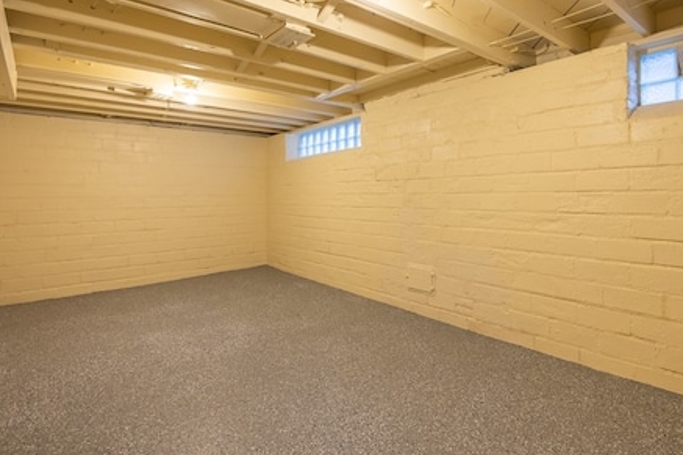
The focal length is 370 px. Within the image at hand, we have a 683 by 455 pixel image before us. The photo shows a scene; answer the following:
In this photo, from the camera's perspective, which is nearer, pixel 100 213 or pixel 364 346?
pixel 364 346

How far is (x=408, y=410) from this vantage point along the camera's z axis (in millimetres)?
1893

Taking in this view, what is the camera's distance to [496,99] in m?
2.56

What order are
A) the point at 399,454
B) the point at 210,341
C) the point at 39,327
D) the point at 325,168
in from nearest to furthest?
the point at 399,454 → the point at 210,341 → the point at 39,327 → the point at 325,168

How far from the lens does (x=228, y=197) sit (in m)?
5.69

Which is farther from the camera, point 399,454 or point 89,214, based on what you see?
point 89,214

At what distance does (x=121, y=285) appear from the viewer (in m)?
4.96

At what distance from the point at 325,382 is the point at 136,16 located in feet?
8.08

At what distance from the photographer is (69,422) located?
2.04 metres

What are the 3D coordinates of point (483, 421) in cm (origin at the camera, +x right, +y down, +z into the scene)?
(70, 92, 175)

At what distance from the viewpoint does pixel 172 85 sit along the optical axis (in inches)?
139

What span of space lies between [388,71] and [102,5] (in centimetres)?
189

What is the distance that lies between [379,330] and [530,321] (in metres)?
1.16

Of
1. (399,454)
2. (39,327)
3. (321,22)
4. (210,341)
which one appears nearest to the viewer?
(399,454)

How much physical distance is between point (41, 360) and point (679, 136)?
419 cm

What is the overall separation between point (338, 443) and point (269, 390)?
0.64 metres

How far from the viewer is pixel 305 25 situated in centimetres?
220

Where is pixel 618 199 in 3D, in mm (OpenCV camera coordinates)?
(1680, -170, 1973)

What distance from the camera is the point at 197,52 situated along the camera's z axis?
2.92m

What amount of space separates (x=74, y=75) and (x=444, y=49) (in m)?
2.99

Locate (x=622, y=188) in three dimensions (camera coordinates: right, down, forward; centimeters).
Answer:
(169, -23, 195)

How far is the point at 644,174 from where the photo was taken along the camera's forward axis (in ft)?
6.09

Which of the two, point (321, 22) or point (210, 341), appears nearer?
point (321, 22)
